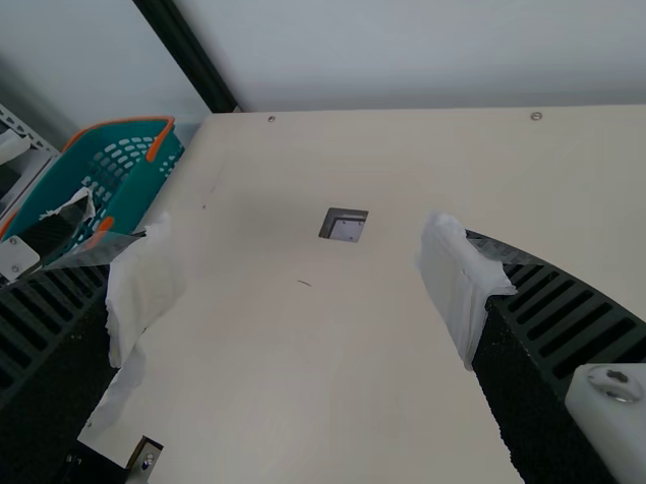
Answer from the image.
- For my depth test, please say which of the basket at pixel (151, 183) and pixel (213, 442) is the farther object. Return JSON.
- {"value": "basket at pixel (151, 183)"}
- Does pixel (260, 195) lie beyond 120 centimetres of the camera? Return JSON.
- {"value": false}
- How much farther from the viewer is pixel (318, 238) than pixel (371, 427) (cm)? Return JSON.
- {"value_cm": 14.8}
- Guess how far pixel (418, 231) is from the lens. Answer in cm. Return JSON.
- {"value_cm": 50.9}
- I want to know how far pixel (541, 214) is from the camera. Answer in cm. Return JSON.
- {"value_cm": 46.2}
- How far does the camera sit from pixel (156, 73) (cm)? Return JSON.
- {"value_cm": 84.4}
